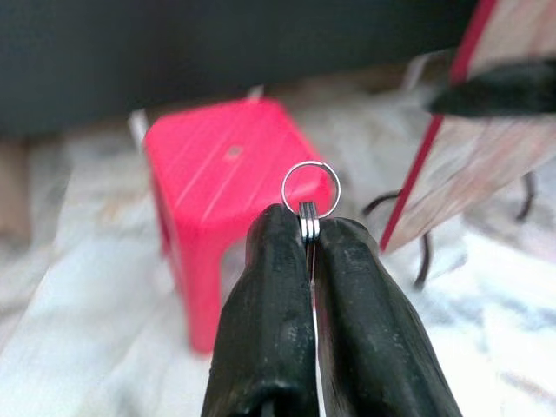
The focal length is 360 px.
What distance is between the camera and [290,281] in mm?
65

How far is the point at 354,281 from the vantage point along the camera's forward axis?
64 millimetres

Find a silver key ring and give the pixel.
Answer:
(310, 188)

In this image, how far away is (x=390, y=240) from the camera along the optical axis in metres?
0.693

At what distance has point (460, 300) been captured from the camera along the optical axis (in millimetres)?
965

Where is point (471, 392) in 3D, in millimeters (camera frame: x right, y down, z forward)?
(450, 432, 822)

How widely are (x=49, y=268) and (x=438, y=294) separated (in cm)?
106.6

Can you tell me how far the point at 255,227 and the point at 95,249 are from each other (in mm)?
1042

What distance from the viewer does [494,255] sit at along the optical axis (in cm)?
106.5

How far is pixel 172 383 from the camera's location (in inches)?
31.32

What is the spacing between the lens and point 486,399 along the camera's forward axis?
32.10 inches

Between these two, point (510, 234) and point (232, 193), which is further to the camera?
point (510, 234)

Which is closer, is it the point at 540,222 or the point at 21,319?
the point at 21,319

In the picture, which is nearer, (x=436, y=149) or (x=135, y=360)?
(x=436, y=149)

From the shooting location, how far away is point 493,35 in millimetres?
395

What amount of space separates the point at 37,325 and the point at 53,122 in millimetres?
516

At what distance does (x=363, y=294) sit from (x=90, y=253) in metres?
1.079

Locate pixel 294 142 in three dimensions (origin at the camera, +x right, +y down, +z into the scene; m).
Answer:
(0.028, -0.121, 0.651)
